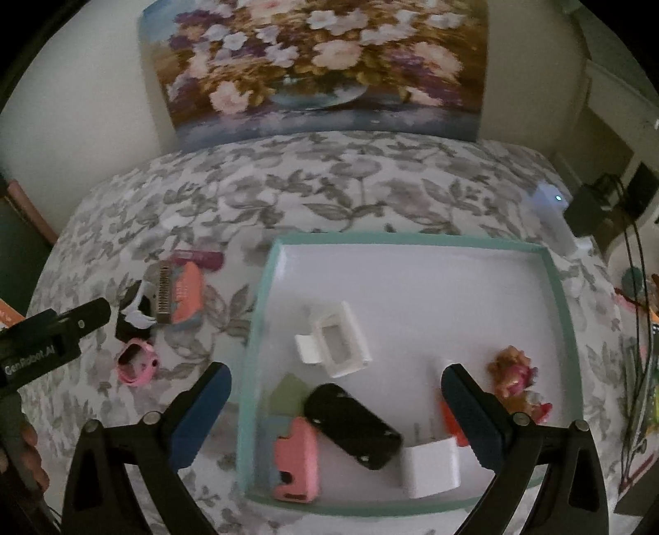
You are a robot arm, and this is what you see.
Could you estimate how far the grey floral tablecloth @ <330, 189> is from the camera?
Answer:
Its depth is about 30.3 cm.
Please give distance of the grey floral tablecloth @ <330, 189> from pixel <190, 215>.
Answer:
About 20.2 cm apart.
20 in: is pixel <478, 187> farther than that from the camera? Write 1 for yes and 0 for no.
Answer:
0
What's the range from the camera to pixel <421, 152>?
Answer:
Pixel <421, 152> sits about 33.3 cm away.
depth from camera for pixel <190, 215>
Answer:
Somewhere near 31.2 cm.
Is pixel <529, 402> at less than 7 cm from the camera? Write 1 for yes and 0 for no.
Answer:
0
